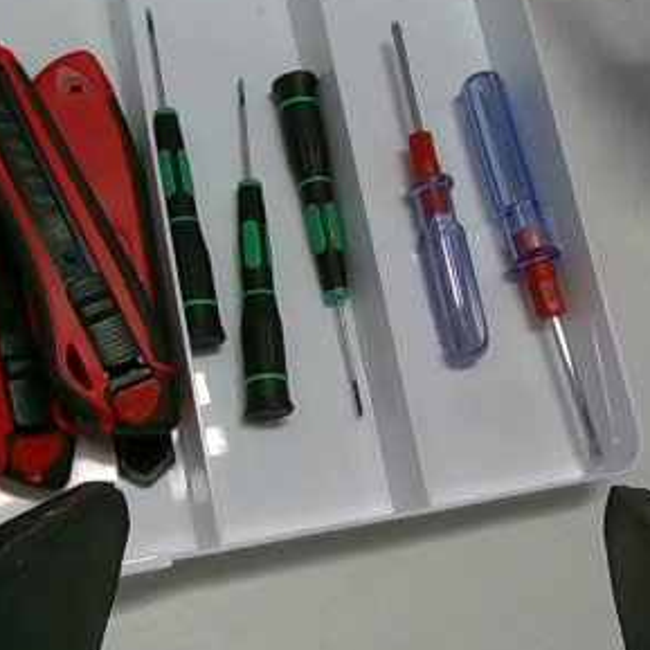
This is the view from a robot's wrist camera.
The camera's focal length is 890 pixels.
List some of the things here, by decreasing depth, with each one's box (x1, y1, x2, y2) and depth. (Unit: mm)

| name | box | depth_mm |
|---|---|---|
| black green precision screwdriver | [272, 70, 364, 416] | 368 |
| black green precision screwdriver | [146, 9, 225, 351] | 330 |
| black green precision screwdriver | [236, 79, 292, 423] | 329 |
| red black utility knife | [34, 52, 175, 486] | 322 |

